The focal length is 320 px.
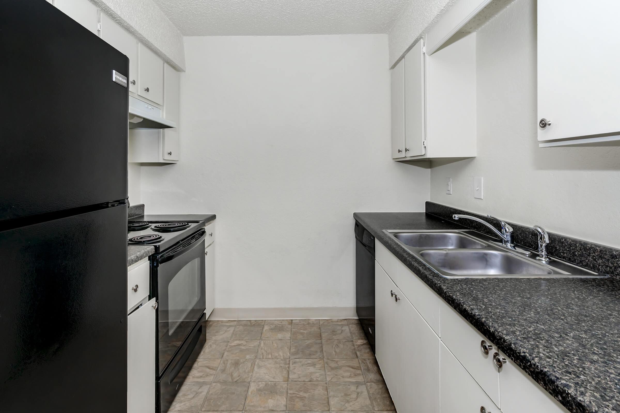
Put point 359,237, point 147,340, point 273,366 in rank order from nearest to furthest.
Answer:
point 147,340, point 273,366, point 359,237

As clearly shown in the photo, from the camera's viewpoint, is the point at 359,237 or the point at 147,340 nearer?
the point at 147,340

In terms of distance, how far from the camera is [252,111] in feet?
8.71

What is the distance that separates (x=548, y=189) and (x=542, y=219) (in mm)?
138

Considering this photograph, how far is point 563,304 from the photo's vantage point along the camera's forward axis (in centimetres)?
82

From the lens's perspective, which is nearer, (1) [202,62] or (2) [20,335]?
(2) [20,335]

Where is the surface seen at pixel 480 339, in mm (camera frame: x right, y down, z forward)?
(420, 326, 778)

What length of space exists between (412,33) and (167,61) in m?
1.77

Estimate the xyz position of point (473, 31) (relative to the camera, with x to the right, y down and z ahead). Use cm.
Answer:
(98, -105, 189)

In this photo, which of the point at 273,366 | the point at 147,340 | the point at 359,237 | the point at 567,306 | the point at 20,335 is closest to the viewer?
the point at 20,335

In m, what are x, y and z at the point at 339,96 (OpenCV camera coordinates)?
(0.25, -0.92, 2.65)

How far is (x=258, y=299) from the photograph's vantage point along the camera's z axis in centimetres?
273

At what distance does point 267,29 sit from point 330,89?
2.22 feet

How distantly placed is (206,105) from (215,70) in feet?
0.98

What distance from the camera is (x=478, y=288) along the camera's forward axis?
3.08 feet

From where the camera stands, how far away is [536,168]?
1421 millimetres

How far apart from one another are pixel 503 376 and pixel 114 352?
3.14ft

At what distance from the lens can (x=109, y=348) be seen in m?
0.82

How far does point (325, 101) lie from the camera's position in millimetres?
2654

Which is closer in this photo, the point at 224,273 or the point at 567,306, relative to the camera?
the point at 567,306

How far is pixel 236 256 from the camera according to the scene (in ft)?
8.93

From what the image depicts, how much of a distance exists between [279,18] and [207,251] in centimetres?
186

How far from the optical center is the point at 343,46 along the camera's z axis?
8.63 ft
